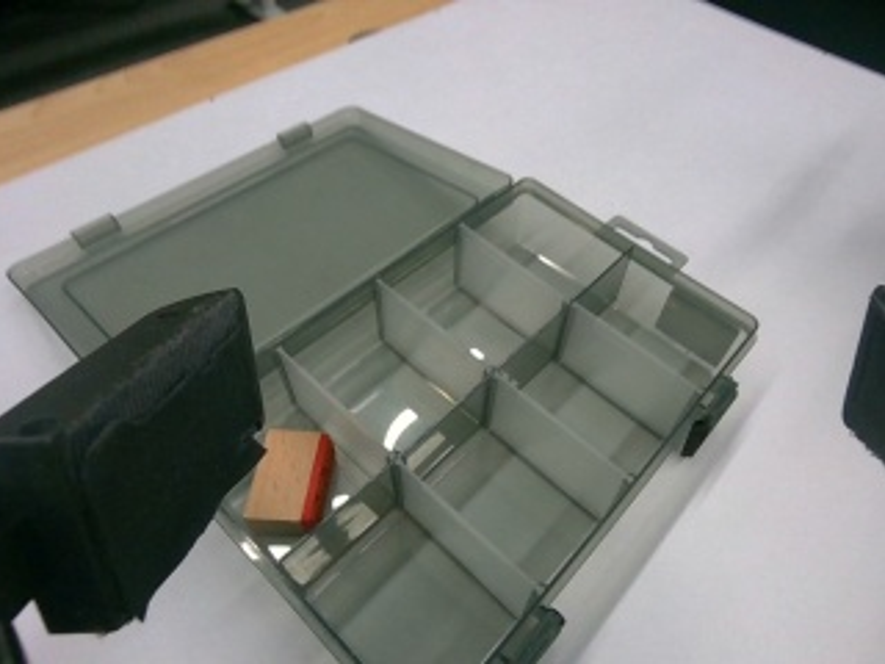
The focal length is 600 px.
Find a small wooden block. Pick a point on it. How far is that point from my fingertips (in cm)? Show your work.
Where the fingertips would meet: pixel (562, 342), depth ≈ 11.2 cm
Small wooden block: pixel (291, 477), depth ≈ 21.6 cm
Forward = object depth − fingertip depth = 21.6 − 11.2 = 10.4 cm
Right of the fingertips ≈ -8.8 cm
Down from the fingertips ≈ 5.0 cm
Distance = √(forward² + right² + down²) = √(10.4² + (-8.8)² + 5.0²) = 14.5 cm
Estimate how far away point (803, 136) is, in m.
0.426
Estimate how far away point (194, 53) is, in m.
0.439
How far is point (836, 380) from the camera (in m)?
0.290
